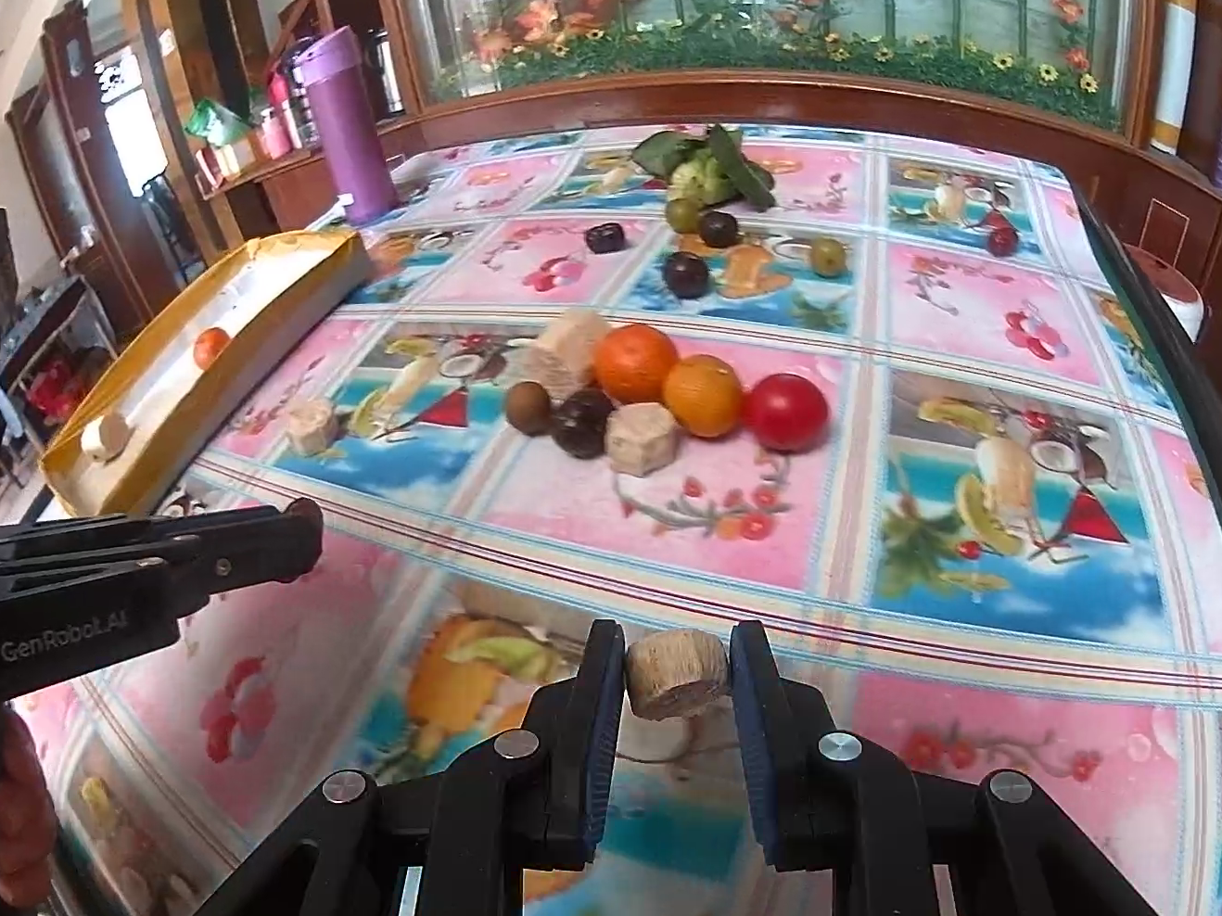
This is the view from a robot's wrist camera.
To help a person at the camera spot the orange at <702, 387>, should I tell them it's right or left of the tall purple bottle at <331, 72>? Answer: Right.
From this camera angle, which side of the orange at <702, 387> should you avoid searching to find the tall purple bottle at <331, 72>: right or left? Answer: Right.
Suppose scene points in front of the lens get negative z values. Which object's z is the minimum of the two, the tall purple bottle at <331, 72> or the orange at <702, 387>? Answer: The tall purple bottle.
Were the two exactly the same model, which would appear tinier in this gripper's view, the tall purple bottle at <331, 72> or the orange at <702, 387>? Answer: The tall purple bottle.
